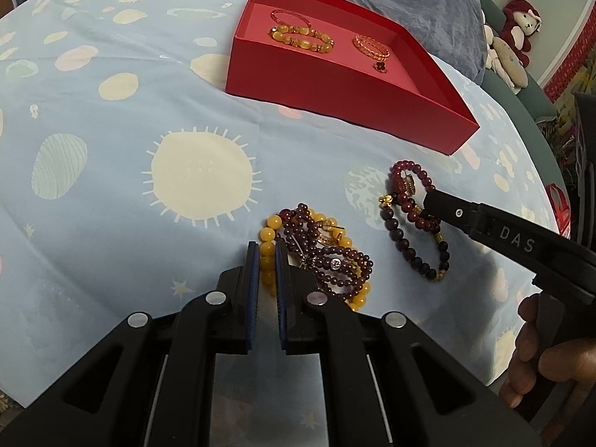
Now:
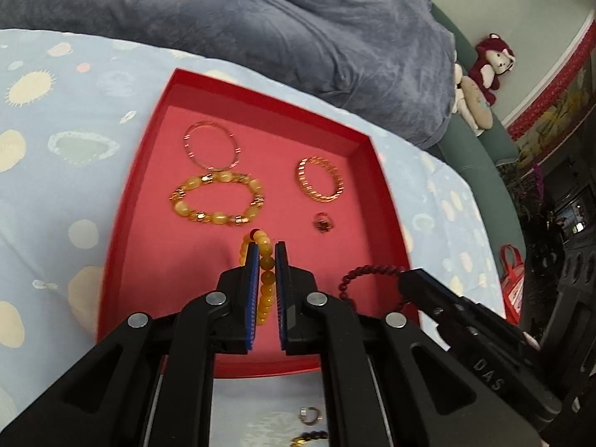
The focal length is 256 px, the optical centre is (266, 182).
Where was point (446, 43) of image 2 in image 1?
[472, 2]
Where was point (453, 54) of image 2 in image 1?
[481, 13]
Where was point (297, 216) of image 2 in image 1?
[360, 60]
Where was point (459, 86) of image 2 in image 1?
[491, 46]
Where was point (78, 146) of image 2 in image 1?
[193, 13]
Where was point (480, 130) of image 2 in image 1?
[517, 88]
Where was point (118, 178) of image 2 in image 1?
[229, 24]
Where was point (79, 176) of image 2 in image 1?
[198, 22]
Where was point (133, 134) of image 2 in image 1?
[234, 11]
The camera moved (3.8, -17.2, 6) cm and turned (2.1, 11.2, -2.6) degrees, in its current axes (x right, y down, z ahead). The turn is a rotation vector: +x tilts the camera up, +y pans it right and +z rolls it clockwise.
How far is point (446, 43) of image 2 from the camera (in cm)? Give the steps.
Match in image 1: (472, 2)
Lens distortion: too large to triangulate
Estimated depth ≈ 98.2 cm
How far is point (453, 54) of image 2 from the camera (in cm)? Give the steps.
Match in image 1: (481, 13)
Lens distortion: too large to triangulate
Estimated depth ≈ 100.4 cm
